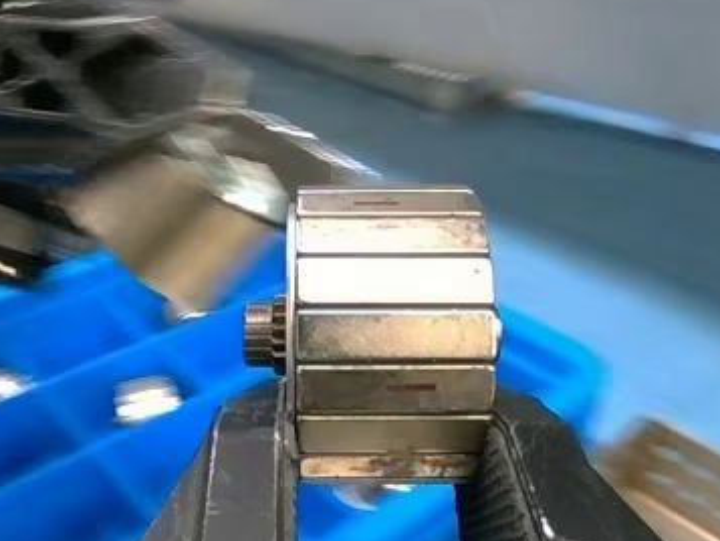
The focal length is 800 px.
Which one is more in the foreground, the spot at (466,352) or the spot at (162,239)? the spot at (466,352)
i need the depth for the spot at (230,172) 4.7 inches
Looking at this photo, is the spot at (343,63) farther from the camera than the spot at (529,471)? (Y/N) Y
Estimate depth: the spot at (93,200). 4.7 inches
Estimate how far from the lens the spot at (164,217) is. 4.7 inches
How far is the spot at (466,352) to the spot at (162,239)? 2.2 inches
